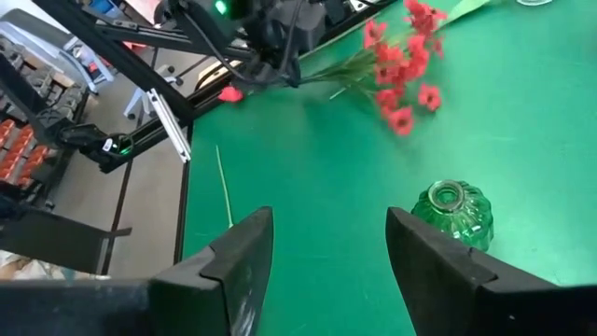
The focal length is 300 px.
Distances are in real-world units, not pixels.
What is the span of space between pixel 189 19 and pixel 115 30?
25.9 centimetres

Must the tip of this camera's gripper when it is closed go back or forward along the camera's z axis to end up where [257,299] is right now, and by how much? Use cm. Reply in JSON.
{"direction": "back", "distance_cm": 2.1}

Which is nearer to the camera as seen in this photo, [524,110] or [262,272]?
[262,272]

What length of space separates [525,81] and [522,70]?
18 millimetres

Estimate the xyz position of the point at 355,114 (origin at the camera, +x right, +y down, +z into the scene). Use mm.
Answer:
(76, -81, 435)

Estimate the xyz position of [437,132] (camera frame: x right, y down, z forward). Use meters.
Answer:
(0.160, -0.046, 0.359)

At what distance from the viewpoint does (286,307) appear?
0.34 metres

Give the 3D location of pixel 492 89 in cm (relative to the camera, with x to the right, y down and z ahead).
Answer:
(22.3, -9.6, 35.2)

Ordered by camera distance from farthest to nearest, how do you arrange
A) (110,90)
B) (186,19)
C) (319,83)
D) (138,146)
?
(110,90), (138,146), (319,83), (186,19)

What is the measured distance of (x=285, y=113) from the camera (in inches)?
20.19

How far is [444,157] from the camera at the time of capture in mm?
338

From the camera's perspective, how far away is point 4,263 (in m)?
1.62

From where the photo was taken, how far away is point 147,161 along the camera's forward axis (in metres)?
2.33

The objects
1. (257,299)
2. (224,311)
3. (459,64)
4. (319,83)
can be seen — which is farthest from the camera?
(319,83)

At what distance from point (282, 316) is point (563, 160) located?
1.062ft

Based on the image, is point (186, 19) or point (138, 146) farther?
point (138, 146)

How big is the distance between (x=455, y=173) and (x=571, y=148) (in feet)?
0.33

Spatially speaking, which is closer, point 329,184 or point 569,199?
point 569,199

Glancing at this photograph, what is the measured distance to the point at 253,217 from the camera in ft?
0.31

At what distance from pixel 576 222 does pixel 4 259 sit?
7.674ft

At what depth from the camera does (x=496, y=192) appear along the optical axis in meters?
0.29

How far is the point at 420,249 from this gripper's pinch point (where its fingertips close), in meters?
0.04

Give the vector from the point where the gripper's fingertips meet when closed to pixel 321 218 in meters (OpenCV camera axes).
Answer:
(0.012, 0.041, 0.267)

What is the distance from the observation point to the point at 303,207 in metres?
0.40

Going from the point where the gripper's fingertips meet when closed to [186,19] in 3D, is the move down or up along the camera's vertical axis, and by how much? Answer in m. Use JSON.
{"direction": "up", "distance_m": 0.180}

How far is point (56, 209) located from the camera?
2.69 meters

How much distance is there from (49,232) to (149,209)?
55.5 centimetres
